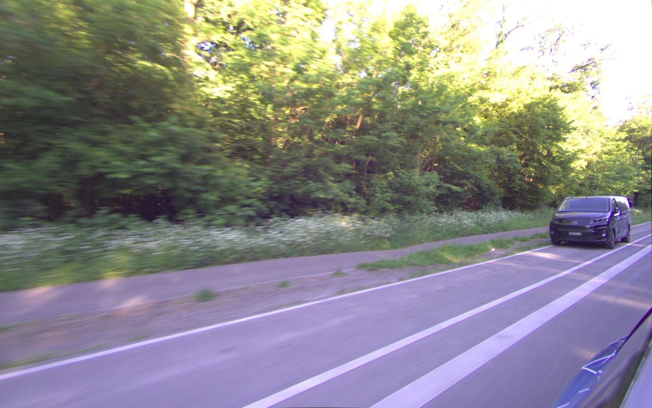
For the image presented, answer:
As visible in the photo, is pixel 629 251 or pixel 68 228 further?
pixel 629 251

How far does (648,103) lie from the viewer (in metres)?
59.6

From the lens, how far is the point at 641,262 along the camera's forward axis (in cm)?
881

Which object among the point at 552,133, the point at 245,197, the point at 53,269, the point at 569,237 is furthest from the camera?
the point at 552,133

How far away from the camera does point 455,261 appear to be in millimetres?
9702

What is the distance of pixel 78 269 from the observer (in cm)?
668

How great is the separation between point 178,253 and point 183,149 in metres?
2.48

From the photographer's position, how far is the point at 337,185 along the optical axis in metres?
12.9

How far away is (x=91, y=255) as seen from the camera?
7.30 metres

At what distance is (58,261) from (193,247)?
8.80 feet

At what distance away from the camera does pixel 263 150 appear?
50.2ft

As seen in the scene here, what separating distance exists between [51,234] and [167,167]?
2.64 metres

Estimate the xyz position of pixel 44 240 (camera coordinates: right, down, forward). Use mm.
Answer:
(-5750, 811, 6999)

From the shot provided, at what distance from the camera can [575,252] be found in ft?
35.3

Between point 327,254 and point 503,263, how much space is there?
4.77 metres

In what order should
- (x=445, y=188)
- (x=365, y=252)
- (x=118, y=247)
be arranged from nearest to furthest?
1. (x=118, y=247)
2. (x=365, y=252)
3. (x=445, y=188)

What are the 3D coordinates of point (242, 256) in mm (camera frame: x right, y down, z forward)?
(-2113, 1439, 9018)

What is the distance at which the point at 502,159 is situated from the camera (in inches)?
906

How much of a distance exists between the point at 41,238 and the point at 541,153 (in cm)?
2823

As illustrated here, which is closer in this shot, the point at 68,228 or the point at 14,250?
the point at 14,250

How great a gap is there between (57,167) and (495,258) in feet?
36.8

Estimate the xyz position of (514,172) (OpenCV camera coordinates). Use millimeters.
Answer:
(16049, -2235, 28034)

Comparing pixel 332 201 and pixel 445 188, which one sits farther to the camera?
pixel 445 188
